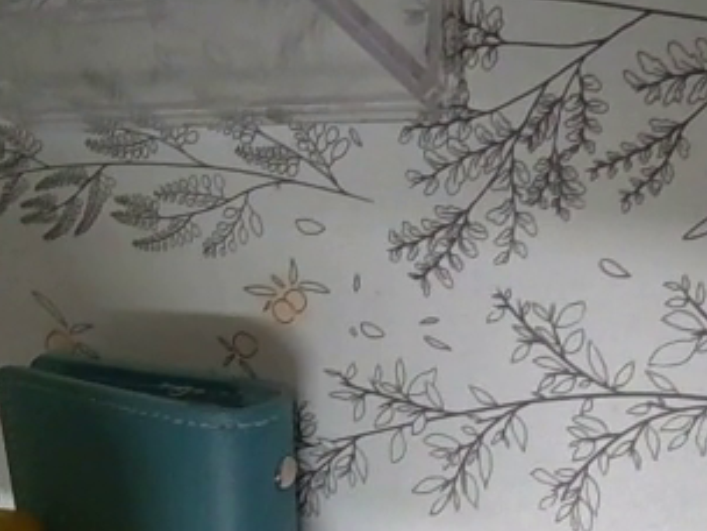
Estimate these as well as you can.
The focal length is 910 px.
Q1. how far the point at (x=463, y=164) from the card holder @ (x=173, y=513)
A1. roughly 88 mm

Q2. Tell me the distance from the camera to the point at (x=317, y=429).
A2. I'd estimate 190 mm.

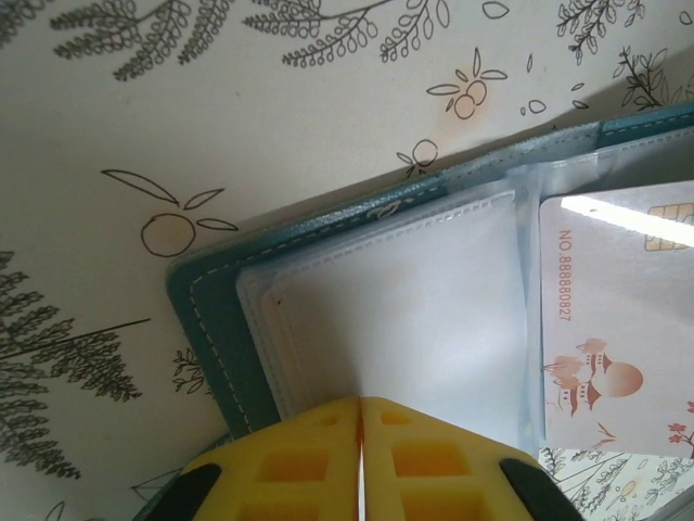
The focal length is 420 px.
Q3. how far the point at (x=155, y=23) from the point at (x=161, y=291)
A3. roughly 43 mm

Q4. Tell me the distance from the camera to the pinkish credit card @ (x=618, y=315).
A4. I'd estimate 107 mm.

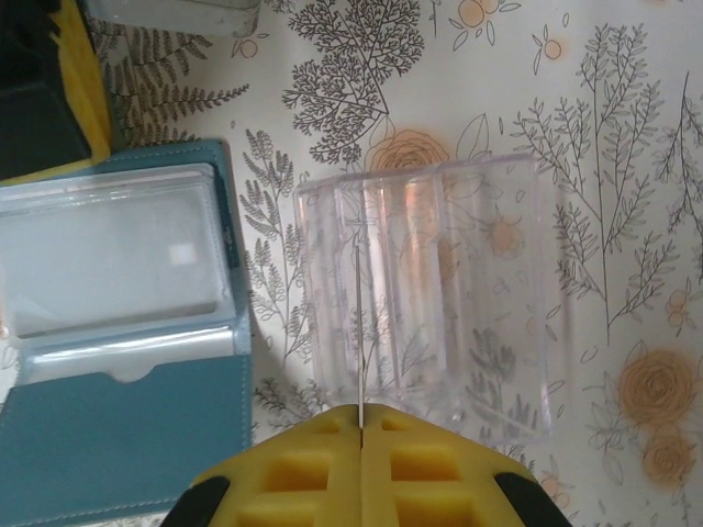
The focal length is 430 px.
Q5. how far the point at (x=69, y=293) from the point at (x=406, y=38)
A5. roughly 187 mm

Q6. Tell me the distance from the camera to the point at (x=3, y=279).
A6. I'd estimate 181 mm.

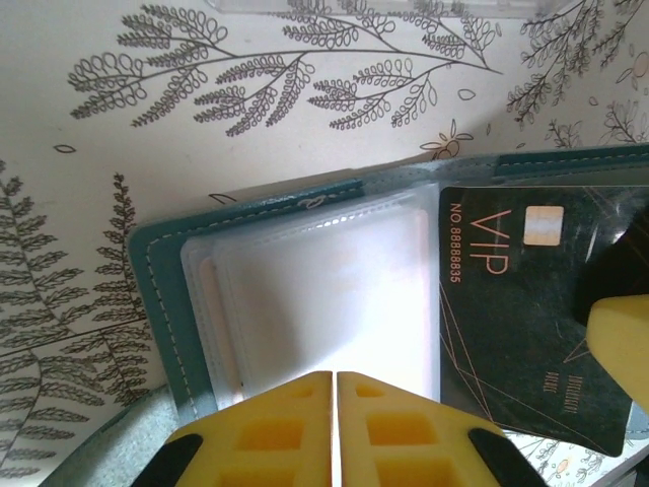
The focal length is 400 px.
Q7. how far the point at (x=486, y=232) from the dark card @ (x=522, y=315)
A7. roughly 26 mm

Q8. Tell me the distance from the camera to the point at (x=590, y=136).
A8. I'd estimate 145 mm.

